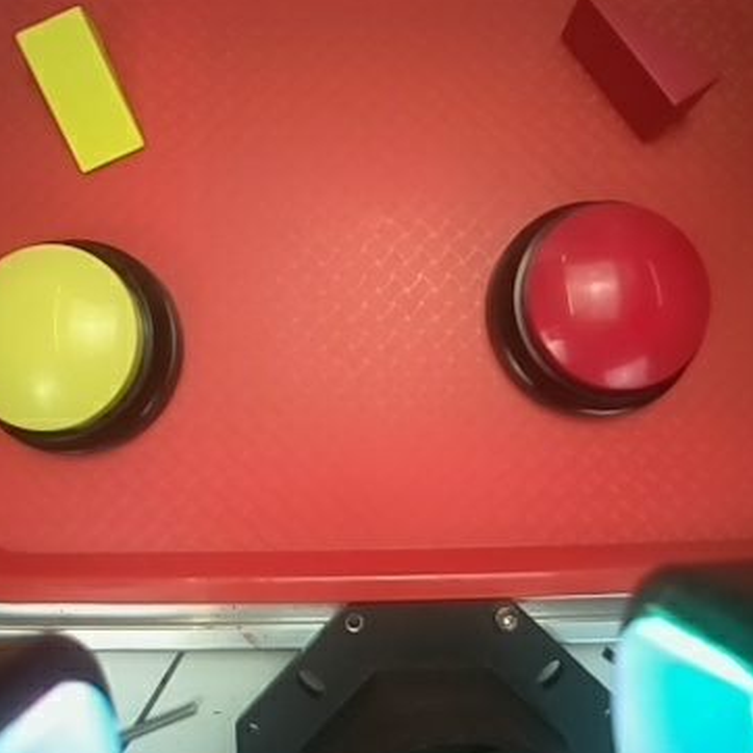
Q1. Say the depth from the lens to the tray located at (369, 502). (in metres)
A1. The depth is 0.283 metres.

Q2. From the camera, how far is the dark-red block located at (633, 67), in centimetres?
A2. 27.4 centimetres from the camera.

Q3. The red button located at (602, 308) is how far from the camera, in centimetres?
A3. It's 25.4 centimetres away.

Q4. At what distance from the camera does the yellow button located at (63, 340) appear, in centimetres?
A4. It's roughly 25.2 centimetres from the lens.

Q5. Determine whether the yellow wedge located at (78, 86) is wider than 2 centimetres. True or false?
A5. True

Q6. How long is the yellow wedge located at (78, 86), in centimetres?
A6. 6.8 centimetres, roughly.

